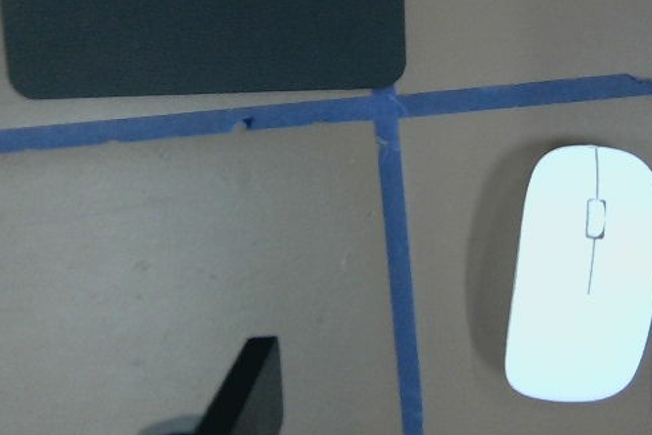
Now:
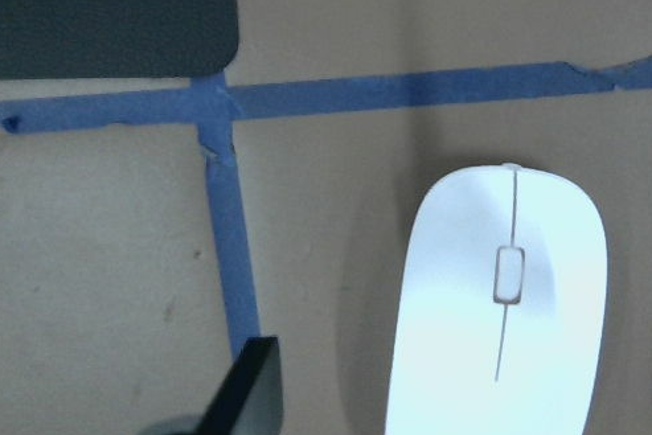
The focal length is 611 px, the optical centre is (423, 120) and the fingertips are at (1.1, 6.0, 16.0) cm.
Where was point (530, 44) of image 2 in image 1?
[602, 62]
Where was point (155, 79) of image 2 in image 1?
[348, 90]
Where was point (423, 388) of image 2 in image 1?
[537, 300]
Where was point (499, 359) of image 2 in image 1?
[590, 278]
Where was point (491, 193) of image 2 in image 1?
[580, 163]
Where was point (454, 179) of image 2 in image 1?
[553, 155]
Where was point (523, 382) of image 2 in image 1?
[606, 295]
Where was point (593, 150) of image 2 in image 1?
[647, 134]
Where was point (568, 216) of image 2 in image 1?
[633, 177]
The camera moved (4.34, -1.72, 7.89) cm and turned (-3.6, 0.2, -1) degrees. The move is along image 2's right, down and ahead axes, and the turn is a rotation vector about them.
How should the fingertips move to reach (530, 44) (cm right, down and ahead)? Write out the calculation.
Match in image 1: (602, 62)
Lens distortion: small
With the camera's turn undone = (602, 62) rotated by (3.6, -0.2, 1) degrees = (602, 26)
Parallax in x = 602 - 530 = 72 px
Pixels from centre = 602 - 423 = 179 px
Depth = (focal length * move right - pixels from centre * move ahead) / parallax = (611 * 4.34 - 179 * 7.89) / 72 = (2651.74 - 1412.31) / 72 = 1239.43 / 72 = 17.2 cm
Right of the camera = (x - centre x) * depth / focal length = (530 - 423) * 17.2 / 611 = 3.0 cm
Down from the camera = (y - centre y) * depth / focal length = (44 - 120) * 17.2 / 611 = -2.1 cm
Offset = (right, down, depth) - fingertips = (3.0, -2.1, 17.2) - (1.1, 6.0, 16.0) = (1.9, -8.1, 1.2) cm
Between the fingers? no
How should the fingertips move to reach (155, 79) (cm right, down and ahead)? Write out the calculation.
Match in image 1: (348, 90)
Lens distortion: small
With the camera's turn undone = (348, 90) rotated by (3.6, -0.2, 1) degrees = (346, 50)
Parallax in x = 346 - 155 = 191 px
Pixels from centre = 346 - 423 = -77 px
Depth = (focal length * move right - pixels from centre * move ahead) / parallax = (611 * 4.34 - (-77) * 7.89) / 191 = (2651.74 - (-607.53)) / 191 = 3259.27 / 191 = 17.1 cm
Right of the camera = (x - centre x) * depth / focal length = (155 - 423) * 17.1 / 611 = -7.5 cm
Down from the camera = (y - centre y) * depth / focal length = (79 - 120) * 17.1 / 611 = -1.1 cm
Offset = (right, down, depth) - fingertips = (-7.5, -1.1, 17.1) - (1.1, 6.0, 16.0) = (-8.6, -7.1, 1.1) cm
Between the fingers? no
